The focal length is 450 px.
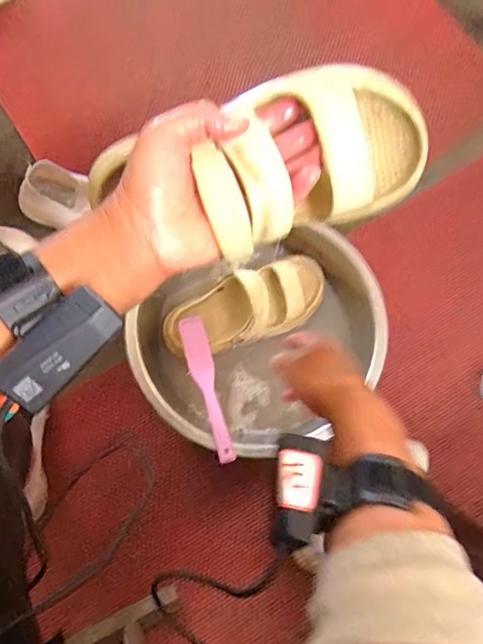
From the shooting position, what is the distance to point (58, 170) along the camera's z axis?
77.6 centimetres

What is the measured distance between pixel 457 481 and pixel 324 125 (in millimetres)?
626

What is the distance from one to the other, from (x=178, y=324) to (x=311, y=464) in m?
0.436

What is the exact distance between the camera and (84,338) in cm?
23.2

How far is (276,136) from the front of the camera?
0.341m

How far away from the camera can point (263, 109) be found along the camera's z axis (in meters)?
0.339

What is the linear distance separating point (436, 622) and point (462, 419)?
0.637 meters

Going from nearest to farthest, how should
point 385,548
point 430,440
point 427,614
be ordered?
point 427,614, point 385,548, point 430,440

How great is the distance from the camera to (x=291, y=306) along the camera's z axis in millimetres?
705

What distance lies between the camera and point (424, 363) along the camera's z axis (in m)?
0.793

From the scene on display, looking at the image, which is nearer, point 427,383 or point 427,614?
point 427,614

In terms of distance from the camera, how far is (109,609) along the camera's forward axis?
63.4cm

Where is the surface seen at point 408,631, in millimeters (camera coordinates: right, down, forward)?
(76, 141, 198)

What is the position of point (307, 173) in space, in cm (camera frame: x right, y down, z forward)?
(4.7, -10.5, 32.4)

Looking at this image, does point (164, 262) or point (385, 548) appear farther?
point (164, 262)

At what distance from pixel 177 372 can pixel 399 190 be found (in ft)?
1.436

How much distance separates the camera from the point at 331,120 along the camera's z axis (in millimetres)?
329

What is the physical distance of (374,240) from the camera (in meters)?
0.824

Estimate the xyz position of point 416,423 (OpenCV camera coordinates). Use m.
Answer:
(0.293, 0.170, 0.750)

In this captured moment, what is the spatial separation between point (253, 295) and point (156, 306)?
172mm

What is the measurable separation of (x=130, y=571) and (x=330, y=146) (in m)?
0.647

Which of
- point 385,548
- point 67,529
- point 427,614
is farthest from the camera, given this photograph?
point 67,529

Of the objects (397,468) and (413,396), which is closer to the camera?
(397,468)
